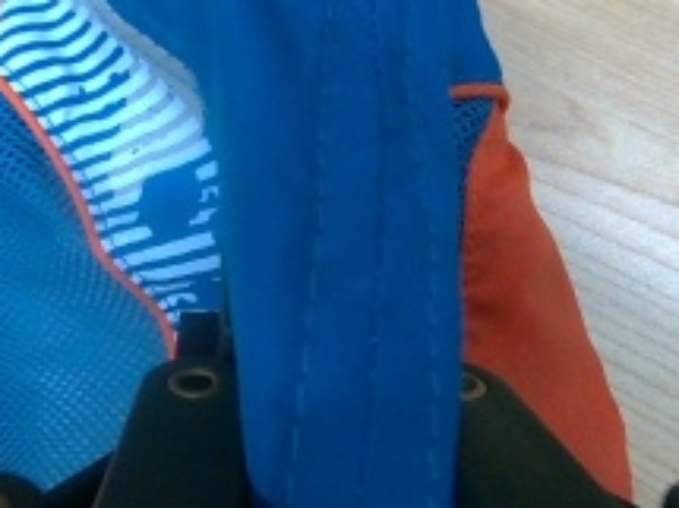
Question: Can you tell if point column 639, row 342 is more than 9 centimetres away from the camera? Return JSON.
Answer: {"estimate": true}

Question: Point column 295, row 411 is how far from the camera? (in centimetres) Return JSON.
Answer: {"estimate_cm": 7.0}

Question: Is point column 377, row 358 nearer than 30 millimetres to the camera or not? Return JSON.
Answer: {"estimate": false}

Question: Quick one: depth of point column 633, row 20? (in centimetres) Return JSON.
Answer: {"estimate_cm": 17.7}

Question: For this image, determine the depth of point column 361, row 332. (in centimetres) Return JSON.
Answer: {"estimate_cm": 7.4}

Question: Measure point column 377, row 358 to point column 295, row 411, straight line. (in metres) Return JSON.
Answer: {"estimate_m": 0.010}

